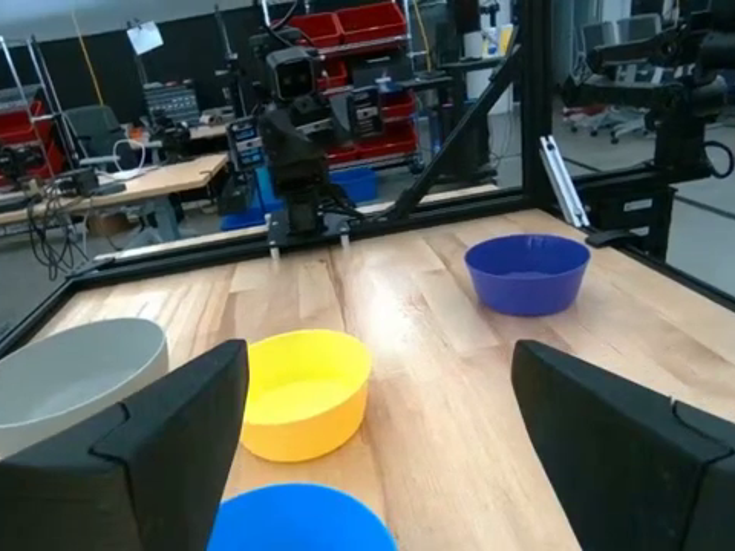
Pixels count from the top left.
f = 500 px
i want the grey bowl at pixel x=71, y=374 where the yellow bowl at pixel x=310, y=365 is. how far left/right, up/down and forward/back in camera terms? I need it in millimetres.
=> right 226 mm; up 17 mm; back 44 mm
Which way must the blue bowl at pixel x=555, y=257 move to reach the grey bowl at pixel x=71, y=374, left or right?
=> left
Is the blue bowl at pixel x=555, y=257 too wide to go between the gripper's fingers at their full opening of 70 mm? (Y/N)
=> Y
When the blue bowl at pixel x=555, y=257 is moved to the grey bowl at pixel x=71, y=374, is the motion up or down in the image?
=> down
